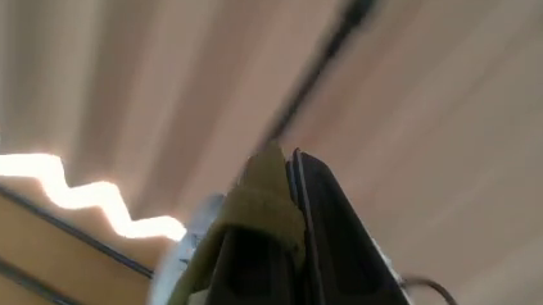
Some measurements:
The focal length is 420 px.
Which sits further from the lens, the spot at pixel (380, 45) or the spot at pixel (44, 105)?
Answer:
The spot at pixel (44, 105).
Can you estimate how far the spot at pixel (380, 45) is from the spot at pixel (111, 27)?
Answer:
Around 43.5 centimeters.
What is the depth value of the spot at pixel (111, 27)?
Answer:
Around 69.9 centimeters.
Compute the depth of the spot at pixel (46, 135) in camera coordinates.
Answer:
Around 89.2 centimeters.
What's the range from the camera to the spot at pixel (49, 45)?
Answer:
Around 74.4 centimeters.
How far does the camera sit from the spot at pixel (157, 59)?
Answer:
Around 73.6 centimeters.
